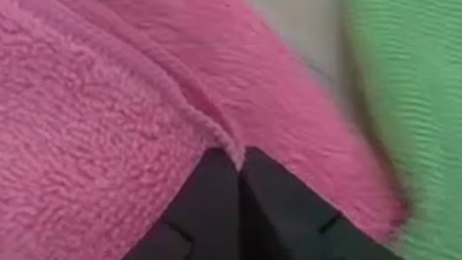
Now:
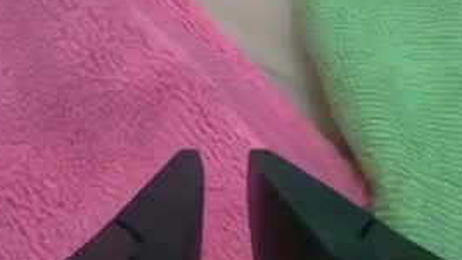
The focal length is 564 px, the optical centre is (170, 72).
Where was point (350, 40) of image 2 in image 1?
[396, 37]
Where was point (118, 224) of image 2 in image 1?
on the gripper
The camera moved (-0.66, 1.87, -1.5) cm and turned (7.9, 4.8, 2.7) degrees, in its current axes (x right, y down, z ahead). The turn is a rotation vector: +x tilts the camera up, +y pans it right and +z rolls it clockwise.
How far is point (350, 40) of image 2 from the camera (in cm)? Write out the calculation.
Match in image 1: (396, 37)
Lens distortion: small
Without the rotation = (396, 37) rotated by (-7.9, -4.8, -2.7) degrees = (343, 106)
Disparity in y = 106 − 40 = 66 px
Pixels from centre = 106 − 72 = 34 px
Depth = (focal length × move down − pixels from centre × move ahead) ÷ disparity = (564 × 1.87 − 34 × (-1.5)) ÷ 66 = (1054.68 − (-51)) ÷ 66 = 1105.68 ÷ 66 = 16.8 cm
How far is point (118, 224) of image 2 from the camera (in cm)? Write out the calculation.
Match in image 1: it moves with the camera, so can't triangulate
Depth ≈ 7.3 cm
